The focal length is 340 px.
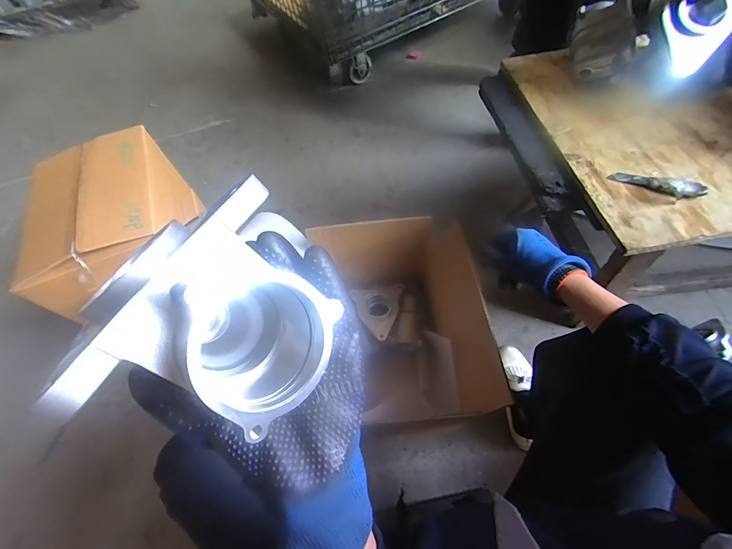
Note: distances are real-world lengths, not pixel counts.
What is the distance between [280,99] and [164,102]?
22.65 inches

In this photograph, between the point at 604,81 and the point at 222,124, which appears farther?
the point at 222,124

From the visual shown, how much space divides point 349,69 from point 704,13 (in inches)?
45.09

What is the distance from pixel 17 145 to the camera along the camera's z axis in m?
1.52

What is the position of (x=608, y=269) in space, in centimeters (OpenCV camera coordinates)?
(50.7, -1.0, 71.7)

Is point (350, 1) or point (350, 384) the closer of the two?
point (350, 384)

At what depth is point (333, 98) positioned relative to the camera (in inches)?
60.23

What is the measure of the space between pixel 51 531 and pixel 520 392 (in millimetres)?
1075

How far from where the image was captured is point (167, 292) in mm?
165

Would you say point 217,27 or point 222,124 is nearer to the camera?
point 222,124

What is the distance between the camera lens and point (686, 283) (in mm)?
862

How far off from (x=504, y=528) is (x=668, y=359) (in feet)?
0.76

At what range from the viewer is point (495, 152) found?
3.686 ft

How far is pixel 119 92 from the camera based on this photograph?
165.5cm

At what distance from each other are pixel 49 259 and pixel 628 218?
0.94 metres

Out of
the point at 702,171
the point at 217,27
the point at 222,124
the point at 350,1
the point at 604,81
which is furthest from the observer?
the point at 217,27

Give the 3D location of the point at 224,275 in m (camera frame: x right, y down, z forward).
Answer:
(-0.075, 0.000, 0.180)

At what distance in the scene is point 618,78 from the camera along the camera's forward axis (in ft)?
1.96

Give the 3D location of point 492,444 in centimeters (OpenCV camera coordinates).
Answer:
(28.4, 38.3, 76.9)

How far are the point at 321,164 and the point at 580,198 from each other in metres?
0.96

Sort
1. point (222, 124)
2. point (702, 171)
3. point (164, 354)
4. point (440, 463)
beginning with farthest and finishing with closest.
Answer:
1. point (222, 124)
2. point (440, 463)
3. point (702, 171)
4. point (164, 354)

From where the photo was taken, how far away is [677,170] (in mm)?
510

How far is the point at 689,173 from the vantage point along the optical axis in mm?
501
